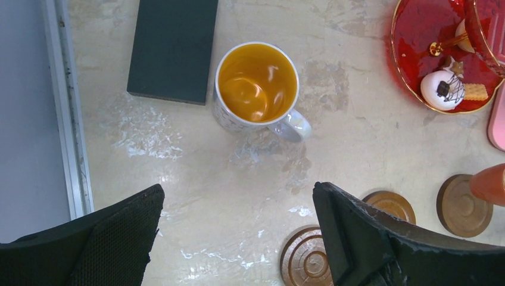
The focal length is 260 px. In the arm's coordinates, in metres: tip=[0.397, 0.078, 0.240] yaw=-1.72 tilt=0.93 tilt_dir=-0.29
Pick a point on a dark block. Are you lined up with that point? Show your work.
Dark block: at (175, 22)
Going straight down, the gripper lands at: (221, 175)
Error right in the picture ~ -0.066 m
Error up in the picture ~ 0.204 m
Picture right, in the arm's axes = (cos(yaw), sin(yaw)) = (cos(-1.72), sin(-1.72)) = (-0.149, -0.989)
Picture up, in the arm's axes = (-sin(yaw), cos(yaw)) = (0.989, -0.149)
Move = error right * picture right + error up * picture up = -0.066 * (-0.149, -0.989) + 0.204 * (0.989, -0.149) = (0.212, 0.035) m
New position = tip + move = (0.397, 0.078) + (0.212, 0.035) = (0.609, 0.113) m
Length of the move = sqrt(0.212**2 + 0.035**2) = 0.215 m
Lined up (within 0.02 m)? 0.215 >= 0.02, so no
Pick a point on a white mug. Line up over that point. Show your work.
White mug: at (256, 83)
Going straight down, the gripper lands at: (221, 175)
Error right in the picture ~ 0.047 m
Error up in the picture ~ 0.132 m
Picture right, in the arm's axes = (cos(yaw), sin(yaw)) = (cos(-1.72), sin(-1.72)) = (-0.149, -0.989)
Picture up, in the arm's axes = (-sin(yaw), cos(yaw)) = (0.989, -0.149)
Move = error right * picture right + error up * picture up = 0.047 * (-0.149, -0.989) + 0.132 * (0.989, -0.149) = (0.124, -0.066) m
New position = tip + move = (0.397, 0.078) + (0.124, -0.066) = (0.521, 0.012) m
Length of the move = sqrt(0.124**2 + (-0.066)**2) = 0.140 m
Lined up before the move (within 0.02 m)? 0.140 >= 0.02, so no
